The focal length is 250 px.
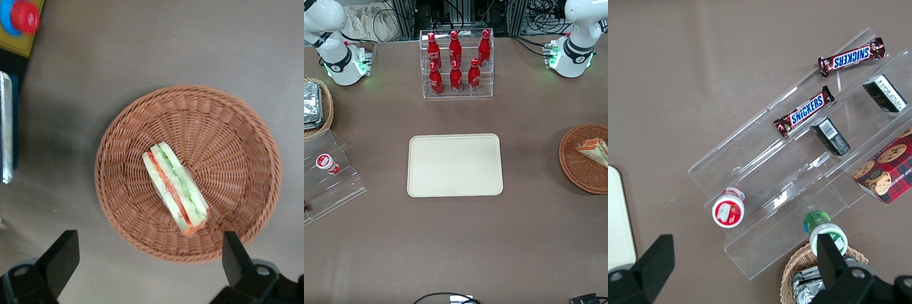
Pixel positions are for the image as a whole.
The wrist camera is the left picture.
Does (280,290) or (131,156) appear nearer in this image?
(280,290)

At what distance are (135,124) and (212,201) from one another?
19.1 centimetres

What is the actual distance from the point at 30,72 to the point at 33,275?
414mm

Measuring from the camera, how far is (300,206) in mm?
424

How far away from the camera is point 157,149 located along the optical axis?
1.312ft

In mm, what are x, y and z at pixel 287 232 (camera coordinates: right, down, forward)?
(252, 151, 436)

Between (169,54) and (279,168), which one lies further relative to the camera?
(169,54)

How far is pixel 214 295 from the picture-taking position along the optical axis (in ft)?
1.58

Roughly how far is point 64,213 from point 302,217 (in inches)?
17.58

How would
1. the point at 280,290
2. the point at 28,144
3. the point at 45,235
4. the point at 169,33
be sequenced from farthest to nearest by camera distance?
the point at 45,235
the point at 28,144
the point at 169,33
the point at 280,290

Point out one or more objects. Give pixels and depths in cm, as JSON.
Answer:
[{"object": "sandwich", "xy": [175, 187], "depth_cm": 35.4}, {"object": "basket", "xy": [245, 133], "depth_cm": 38.3}]

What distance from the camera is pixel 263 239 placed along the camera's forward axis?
44.4 cm

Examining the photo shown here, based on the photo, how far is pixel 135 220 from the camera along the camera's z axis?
440 millimetres

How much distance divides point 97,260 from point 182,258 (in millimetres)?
184

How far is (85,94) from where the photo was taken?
1.426 ft

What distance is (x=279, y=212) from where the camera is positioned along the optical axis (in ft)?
1.41

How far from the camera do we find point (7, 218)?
0.50 m

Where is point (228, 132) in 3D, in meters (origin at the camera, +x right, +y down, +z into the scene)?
(0.128, -0.032, 0.403)
